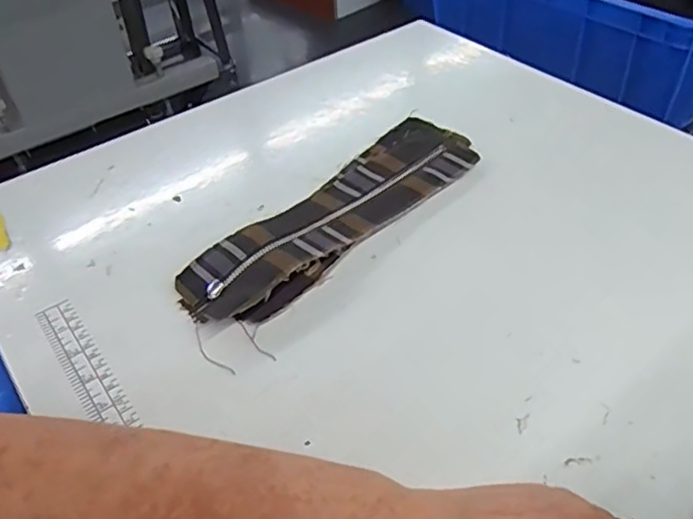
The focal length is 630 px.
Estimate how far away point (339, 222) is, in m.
0.460
